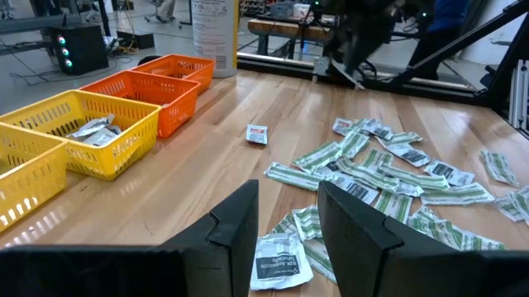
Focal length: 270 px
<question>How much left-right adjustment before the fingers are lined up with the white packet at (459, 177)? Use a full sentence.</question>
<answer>The TCP must translate sideways to align with the white packet at (459, 177), by 25.9 cm right.</answer>
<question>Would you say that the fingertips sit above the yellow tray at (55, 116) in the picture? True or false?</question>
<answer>False.</answer>
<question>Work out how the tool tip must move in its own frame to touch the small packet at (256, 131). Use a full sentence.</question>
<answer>The hand-frame displacement from the fingertips to the small packet at (256, 131) is 2.7 cm left, 6.5 cm down and 32.8 cm forward.</answer>
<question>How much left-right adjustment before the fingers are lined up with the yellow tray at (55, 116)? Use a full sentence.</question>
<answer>The TCP must translate sideways to align with the yellow tray at (55, 116), by 30.2 cm left.</answer>
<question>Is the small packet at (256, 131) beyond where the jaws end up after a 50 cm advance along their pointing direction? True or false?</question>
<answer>False</answer>
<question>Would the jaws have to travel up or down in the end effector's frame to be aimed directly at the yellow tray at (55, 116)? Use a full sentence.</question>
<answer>In the gripper's frame, pointing straight at the yellow tray at (55, 116) requires the gripper to move down.</answer>
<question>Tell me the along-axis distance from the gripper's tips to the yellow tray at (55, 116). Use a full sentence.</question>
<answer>The approach depth from the fingertips to the yellow tray at (55, 116) is about 26.3 cm.</answer>
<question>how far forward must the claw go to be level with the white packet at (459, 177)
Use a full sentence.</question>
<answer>The approach-axis offset between the TCP and the white packet at (459, 177) is 23.9 cm.</answer>
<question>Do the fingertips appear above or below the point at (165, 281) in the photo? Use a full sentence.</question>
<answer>The fingertips appear above the point at (165, 281) in the photo.</answer>
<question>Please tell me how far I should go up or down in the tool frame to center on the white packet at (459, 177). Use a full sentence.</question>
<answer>The gripper's vertical error to the white packet at (459, 177), expressed in its own frame, is 10.6 cm down.</answer>
